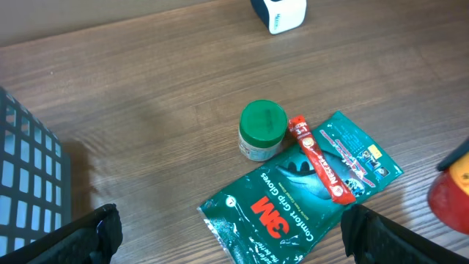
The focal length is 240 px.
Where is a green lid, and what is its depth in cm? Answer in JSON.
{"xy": [262, 122], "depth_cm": 32.6}
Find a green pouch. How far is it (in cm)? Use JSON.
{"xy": [271, 215], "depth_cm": 33.4}
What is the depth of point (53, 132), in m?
0.41
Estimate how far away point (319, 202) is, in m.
0.34
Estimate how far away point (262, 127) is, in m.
0.32
